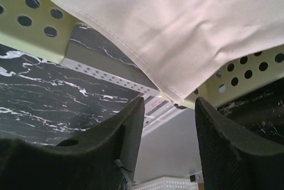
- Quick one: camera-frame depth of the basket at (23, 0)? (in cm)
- 14.0 centimetres
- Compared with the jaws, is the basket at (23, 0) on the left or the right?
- left
